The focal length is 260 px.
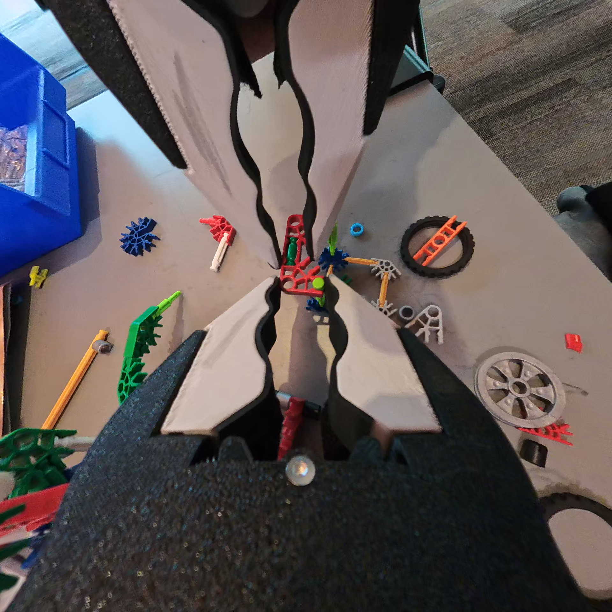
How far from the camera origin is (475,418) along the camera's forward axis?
0.07 m

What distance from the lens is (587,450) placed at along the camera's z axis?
12.8 centimetres

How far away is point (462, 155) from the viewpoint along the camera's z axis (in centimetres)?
19.5

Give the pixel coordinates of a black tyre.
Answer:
[405, 245]

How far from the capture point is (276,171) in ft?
0.75

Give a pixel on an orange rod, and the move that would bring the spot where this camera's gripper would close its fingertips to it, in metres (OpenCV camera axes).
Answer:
(73, 380), offset (-0.179, 0.073, 0.046)

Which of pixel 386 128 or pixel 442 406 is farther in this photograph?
pixel 386 128

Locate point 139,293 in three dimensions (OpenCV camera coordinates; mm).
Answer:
(-142, -11, 219)

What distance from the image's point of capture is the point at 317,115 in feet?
0.28

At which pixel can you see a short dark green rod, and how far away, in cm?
[291, 250], 14.2 cm

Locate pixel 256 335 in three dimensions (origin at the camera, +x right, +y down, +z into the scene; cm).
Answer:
(-1.8, 1.1, 9.1)

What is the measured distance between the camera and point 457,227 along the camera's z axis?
0.17 meters

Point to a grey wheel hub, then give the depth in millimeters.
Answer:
[520, 389], 140 millimeters

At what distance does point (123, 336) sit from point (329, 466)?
0.22m

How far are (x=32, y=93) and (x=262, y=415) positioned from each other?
1.330 ft

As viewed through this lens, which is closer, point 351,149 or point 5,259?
point 351,149

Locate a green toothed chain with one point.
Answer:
[139, 347]

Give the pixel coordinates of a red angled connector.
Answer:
[297,276]

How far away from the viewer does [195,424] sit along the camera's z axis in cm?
6.4

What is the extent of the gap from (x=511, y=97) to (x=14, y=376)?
163.1 centimetres

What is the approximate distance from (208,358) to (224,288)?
0.420 ft

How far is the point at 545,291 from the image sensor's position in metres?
0.15

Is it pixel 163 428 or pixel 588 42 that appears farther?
pixel 588 42
